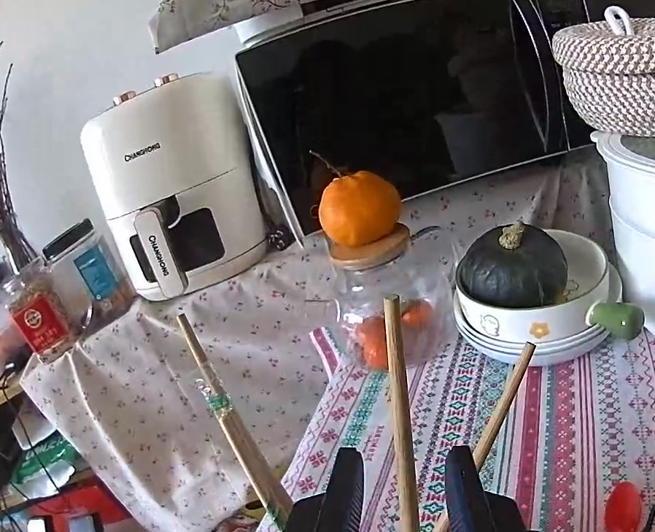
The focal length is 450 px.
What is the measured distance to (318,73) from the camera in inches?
18.69

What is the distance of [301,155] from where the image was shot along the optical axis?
1.665 ft

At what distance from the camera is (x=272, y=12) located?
425 millimetres

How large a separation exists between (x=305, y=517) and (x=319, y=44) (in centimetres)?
48.3

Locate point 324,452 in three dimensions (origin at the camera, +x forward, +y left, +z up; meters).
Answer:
(0.378, 0.006, -0.165)

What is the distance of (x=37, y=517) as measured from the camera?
0.724 m

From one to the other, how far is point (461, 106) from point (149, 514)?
0.807 meters

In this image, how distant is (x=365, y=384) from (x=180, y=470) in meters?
0.372

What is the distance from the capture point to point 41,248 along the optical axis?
801mm

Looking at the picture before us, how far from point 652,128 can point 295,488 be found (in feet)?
1.499

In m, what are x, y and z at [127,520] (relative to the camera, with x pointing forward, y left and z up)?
(0.807, 0.469, -0.524)

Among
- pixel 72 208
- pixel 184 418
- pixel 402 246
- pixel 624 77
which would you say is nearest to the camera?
pixel 624 77

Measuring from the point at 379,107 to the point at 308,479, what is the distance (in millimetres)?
401

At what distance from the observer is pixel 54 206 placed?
783 millimetres

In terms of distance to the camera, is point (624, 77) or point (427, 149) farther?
point (427, 149)

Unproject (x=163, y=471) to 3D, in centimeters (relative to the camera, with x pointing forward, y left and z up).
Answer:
(61.9, 26.9, -30.4)

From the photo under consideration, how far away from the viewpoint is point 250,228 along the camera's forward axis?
2.034ft

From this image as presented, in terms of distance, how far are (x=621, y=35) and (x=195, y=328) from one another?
24.04 inches

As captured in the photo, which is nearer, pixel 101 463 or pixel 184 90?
pixel 184 90

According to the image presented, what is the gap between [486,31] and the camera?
18.54 inches

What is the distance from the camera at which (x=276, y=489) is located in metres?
0.187

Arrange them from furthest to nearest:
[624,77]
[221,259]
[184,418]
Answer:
[184,418]
[221,259]
[624,77]

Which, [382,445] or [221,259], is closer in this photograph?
[382,445]
